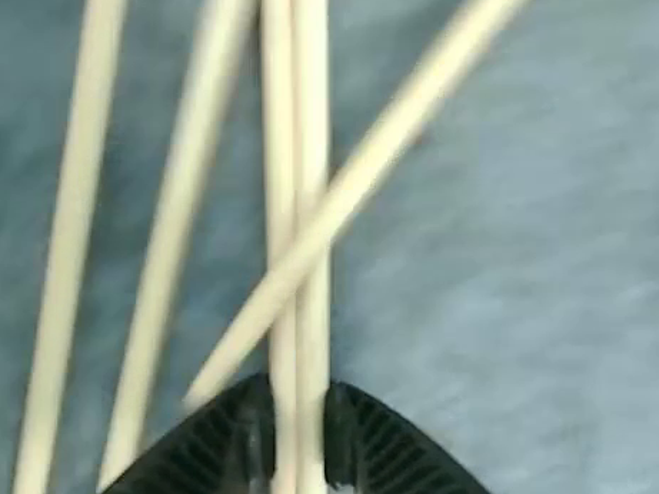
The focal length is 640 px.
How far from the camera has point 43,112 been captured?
0.134m

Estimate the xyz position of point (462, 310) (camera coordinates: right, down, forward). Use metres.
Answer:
(0.028, 0.013, 0.134)

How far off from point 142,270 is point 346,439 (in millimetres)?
59

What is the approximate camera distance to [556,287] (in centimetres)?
13.4

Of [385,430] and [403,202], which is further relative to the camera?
[403,202]

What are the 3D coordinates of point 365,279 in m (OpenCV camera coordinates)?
(0.007, 0.007, 0.134)

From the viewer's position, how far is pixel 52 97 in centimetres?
13.3

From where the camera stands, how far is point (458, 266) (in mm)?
133

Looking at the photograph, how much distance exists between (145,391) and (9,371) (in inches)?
1.17

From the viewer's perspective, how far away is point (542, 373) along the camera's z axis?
13.6cm

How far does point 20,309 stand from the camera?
13.9 centimetres

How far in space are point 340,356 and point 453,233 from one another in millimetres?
35

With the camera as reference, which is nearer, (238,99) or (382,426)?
(382,426)

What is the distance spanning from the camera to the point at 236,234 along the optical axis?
13.8cm

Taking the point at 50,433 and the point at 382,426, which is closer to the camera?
the point at 382,426

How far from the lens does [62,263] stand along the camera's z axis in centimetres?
13.4

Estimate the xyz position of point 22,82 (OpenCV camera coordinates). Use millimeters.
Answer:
(-61, -33, 133)

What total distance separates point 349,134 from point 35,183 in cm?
6.5

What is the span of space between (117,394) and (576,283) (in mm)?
100

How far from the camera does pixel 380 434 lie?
108 mm
